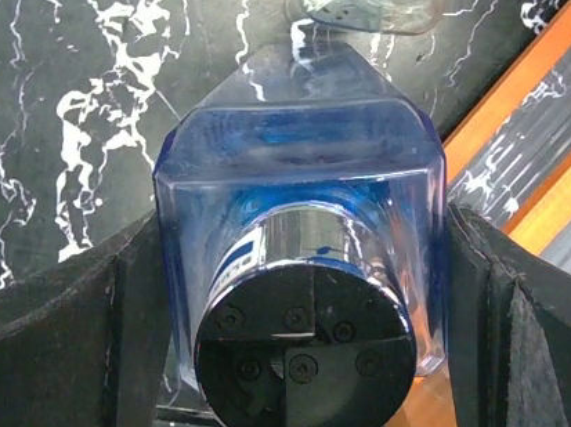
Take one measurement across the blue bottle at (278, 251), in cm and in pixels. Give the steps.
Real size ~ 6.0 cm
Edge pixels: (166, 264), (444, 232)
Size in pixels = sqrt((444 - 166)**2 + (264 - 232)**2) = 280 px
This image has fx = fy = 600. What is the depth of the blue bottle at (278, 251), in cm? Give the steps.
Depth = focal length * real size / size in pixels = 600 * 6.0 / 280 = 12.9 cm
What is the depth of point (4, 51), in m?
0.38
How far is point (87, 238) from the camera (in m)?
0.41
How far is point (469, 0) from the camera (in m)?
0.41
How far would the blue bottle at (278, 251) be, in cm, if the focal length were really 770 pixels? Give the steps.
Depth = focal length * real size / size in pixels = 770 * 6.0 / 280 = 16.5 cm
